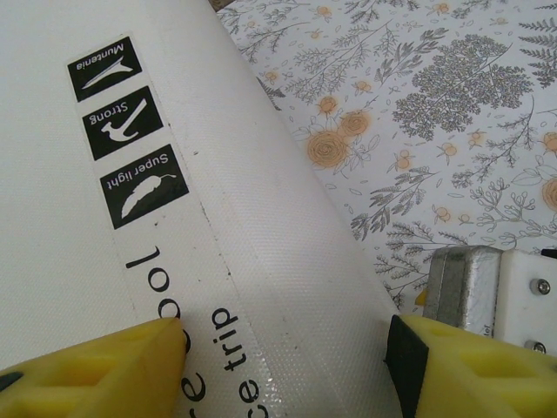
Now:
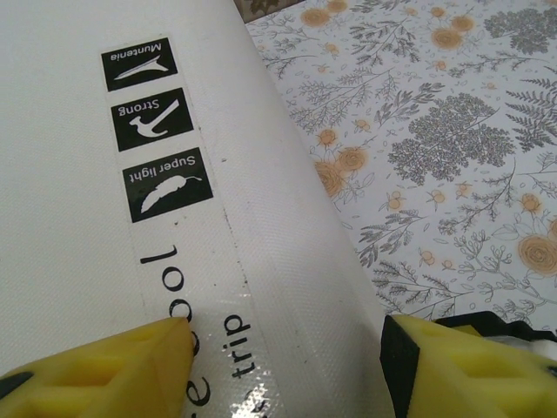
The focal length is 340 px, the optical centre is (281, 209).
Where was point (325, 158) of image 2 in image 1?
[327, 127]
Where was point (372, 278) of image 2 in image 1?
[385, 241]
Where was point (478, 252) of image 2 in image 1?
[497, 201]
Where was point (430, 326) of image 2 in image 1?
on the gripper
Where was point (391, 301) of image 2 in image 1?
[407, 263]
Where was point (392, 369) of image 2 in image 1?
on the gripper
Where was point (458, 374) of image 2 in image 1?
on the gripper
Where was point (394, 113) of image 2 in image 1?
[396, 69]
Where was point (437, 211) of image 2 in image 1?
[449, 164]
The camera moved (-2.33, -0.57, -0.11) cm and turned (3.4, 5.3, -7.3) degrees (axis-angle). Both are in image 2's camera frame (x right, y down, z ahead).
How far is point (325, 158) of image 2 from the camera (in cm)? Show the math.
In image 1: (327, 127)
Lens distortion: small
With the camera's turn undone = (327, 127) rotated by (-3.4, -5.3, 7.3) degrees = (304, 153)
Shift in x = 304 - 325 = -21 px
Pixels from centre = 304 - 281 = 23 px
Depth = (focal length * move right - pixels from centre * move ahead) / shift = (340 * (-2.33) - 23 * (-0.11)) / (-21) = (-792.2 - (-2.53)) / (-21) = -789.67 / (-21) = 37.6 cm
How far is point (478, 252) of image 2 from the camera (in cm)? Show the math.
In image 1: (497, 201)
Lens distortion: small
With the camera's turn undone = (497, 201) rotated by (-3.4, -5.3, 7.3) degrees = (454, 245)
Shift in x = 454 - 478 = -24 px
Pixels from centre = 454 - 281 = 173 px
Depth = (focal length * move right - pixels from centre * move ahead) / shift = (340 * (-2.33) - 173 * (-0.11)) / (-24) = (-792.2 - (-19.03)) / (-24) = -773.17 / (-24) = 32.2 cm
